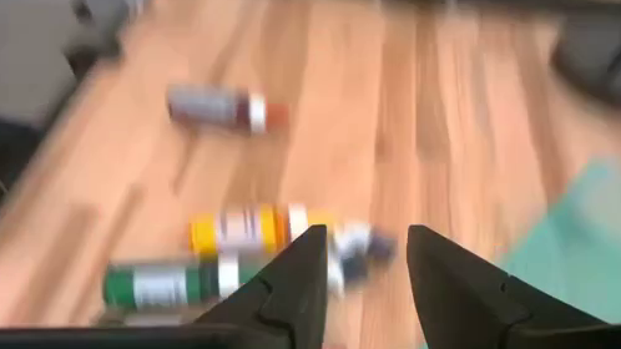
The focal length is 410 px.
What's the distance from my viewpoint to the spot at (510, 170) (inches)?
Its depth is about 16.2 in.
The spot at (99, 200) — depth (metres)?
Around 0.371 m.
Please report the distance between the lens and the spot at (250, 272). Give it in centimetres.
The depth is 31.8 cm.
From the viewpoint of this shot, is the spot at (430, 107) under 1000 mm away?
Yes.
